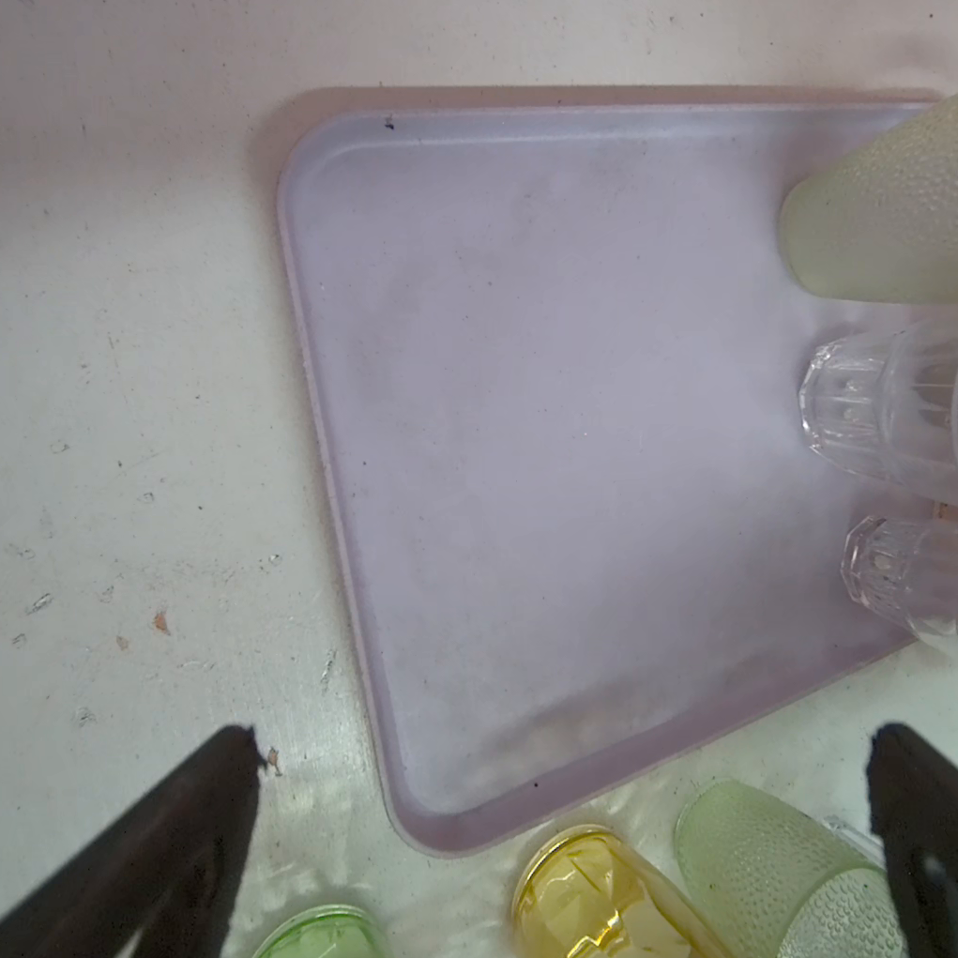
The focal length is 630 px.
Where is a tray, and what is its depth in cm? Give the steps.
Position in the image: (560, 326)
Opposite edges: (599, 108), (609, 785)
Span in pixels = √((609 − 599)² + (785 − 108)²) = 677 px
Real span ≈ 27.6 cm
Depth = focal length × real span / span in pixels = 630 × 27.6 / 677 = 25.7 cm
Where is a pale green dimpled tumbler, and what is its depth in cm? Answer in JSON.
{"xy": [785, 889], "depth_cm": 24.6}
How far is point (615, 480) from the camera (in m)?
0.282
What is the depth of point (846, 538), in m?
0.342
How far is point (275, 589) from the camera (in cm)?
22.9
